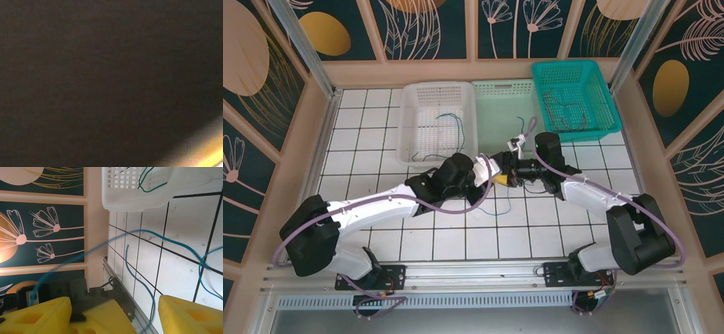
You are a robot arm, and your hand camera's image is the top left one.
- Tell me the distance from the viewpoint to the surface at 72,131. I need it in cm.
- It's 2.8 centimetres away.
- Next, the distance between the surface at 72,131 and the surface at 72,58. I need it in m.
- 0.006 metres
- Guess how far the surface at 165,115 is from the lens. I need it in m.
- I'd estimate 0.026 metres.
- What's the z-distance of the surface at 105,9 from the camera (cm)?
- Somewhere near 3.0 centimetres.
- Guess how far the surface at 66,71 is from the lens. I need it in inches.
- Maybe 1.2 inches.
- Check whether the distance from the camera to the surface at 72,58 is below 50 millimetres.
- yes
